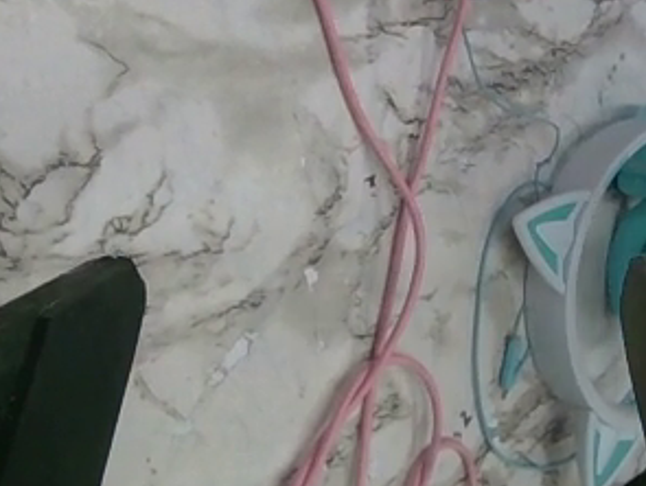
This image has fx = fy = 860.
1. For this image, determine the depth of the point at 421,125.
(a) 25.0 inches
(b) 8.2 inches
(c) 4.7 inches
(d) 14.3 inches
d
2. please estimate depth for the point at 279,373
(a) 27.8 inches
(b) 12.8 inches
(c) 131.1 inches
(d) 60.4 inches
b
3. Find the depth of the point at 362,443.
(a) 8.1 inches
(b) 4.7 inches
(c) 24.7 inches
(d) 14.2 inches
d
